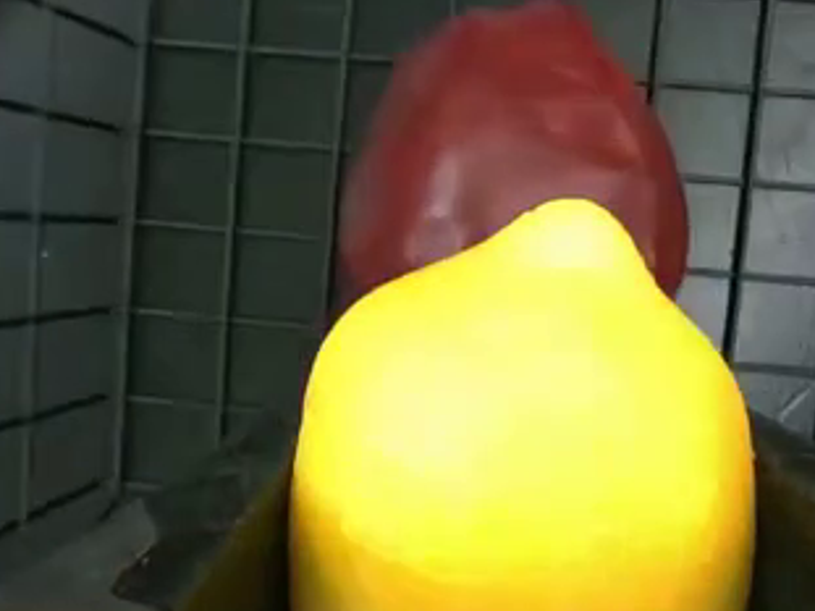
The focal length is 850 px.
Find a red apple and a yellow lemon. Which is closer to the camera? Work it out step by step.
Red apple: pixel (501, 119), depth ≈ 16.7 cm
Yellow lemon: pixel (522, 473), depth ≈ 7.4 cm
Compare the depths: 7.4 < 16.7
Answer: yellow lemon
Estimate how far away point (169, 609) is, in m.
0.062
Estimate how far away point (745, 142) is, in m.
0.235
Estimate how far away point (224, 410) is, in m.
0.248
